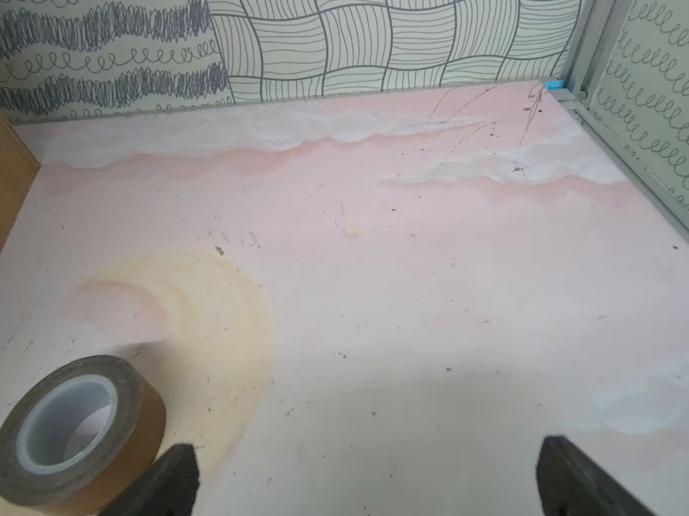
The gripper, to aim squarely at the tape roll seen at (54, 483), must move in the image down.
Laterally, the tape roll lies away from the gripper tips by twelve centimetres to the left.
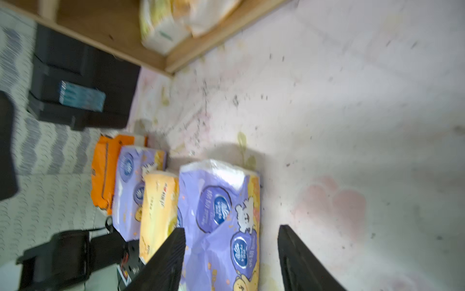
Laterally, the orange pack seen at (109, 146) lies away from the gripper tips by twenty-four centimetres to the left.
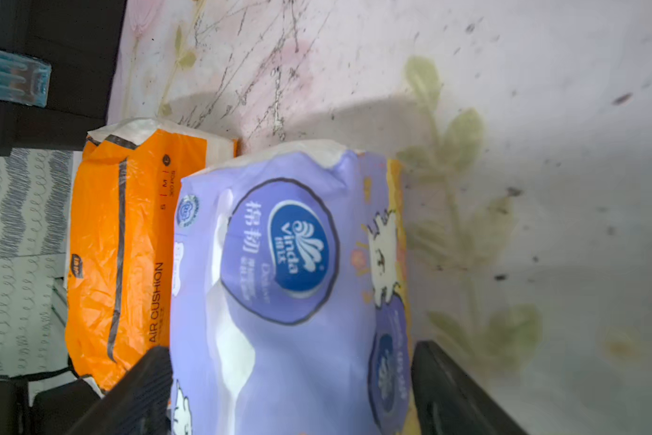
Laterally, the orange pack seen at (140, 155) lies away from the gripper tips by eight centimetres to the left.
